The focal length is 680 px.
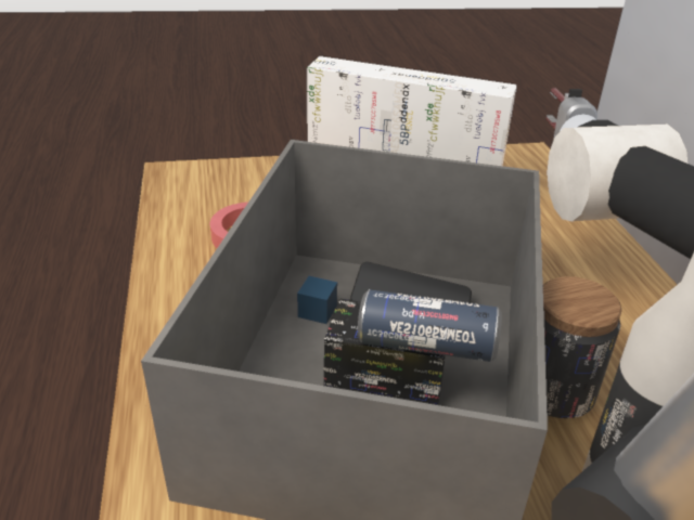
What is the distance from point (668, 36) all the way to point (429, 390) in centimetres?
71.5

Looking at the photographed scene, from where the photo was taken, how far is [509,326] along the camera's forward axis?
817mm

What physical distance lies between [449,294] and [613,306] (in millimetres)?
222

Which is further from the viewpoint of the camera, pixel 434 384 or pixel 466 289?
pixel 466 289

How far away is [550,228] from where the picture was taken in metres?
1.01

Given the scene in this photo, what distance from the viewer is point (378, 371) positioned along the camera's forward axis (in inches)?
27.21

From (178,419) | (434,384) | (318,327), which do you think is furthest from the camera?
(318,327)

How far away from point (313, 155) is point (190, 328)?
1.063ft

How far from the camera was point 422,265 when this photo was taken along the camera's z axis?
0.89 meters

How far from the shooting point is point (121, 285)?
2226 mm

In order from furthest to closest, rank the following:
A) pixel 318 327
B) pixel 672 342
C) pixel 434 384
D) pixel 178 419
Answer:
pixel 318 327, pixel 434 384, pixel 178 419, pixel 672 342

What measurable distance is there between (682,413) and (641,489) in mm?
70

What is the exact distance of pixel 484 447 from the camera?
1.616ft

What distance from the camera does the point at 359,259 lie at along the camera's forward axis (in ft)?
2.99

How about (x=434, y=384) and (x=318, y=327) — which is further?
(x=318, y=327)

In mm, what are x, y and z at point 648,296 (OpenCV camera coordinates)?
(395, 48, 878)

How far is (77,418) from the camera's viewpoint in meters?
1.77

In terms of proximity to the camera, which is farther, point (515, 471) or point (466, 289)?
point (466, 289)

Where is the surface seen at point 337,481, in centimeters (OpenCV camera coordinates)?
(-0.7, 17.8, 55.0)

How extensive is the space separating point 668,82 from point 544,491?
71.3cm

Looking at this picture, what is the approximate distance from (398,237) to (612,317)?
1.030ft

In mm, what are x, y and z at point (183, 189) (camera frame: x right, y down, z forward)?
(-253, -110, 1074)

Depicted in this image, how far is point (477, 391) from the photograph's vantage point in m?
0.73
